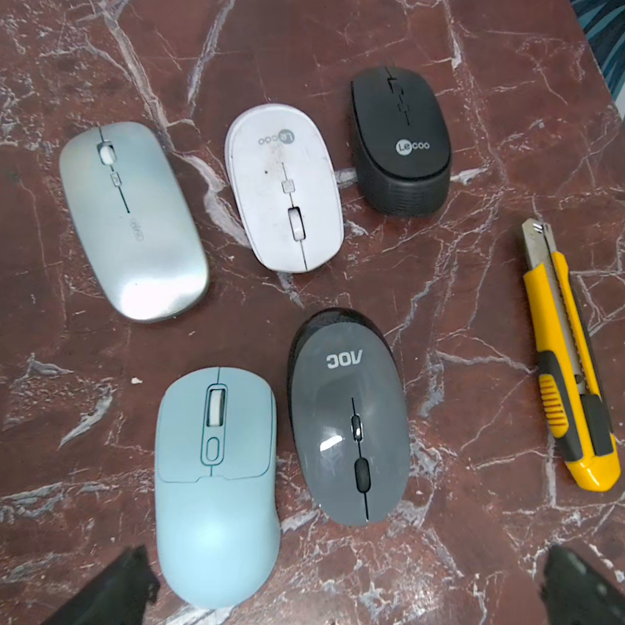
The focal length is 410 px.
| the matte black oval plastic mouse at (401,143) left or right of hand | right |
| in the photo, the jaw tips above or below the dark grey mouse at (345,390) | below |
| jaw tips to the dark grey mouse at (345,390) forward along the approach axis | 11.1 cm |
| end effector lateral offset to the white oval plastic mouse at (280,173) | 3.8 cm to the left |
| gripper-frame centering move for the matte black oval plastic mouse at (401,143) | 3.1 cm to the right, then 7.7 cm up |
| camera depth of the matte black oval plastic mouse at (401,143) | 24.0 cm |
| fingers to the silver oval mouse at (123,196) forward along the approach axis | 16.1 cm |
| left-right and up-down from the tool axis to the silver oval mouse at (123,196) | 11.9 cm to the left, then 5.4 cm up |
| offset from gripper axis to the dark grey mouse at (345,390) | 0.2 cm to the left, then 2.6 cm down |
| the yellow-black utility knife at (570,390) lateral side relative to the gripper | right |
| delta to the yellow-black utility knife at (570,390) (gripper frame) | 13.2 cm to the right, then 4.6 cm down, then 14.2 cm forward |
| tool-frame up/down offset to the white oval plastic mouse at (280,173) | 6.3 cm up |
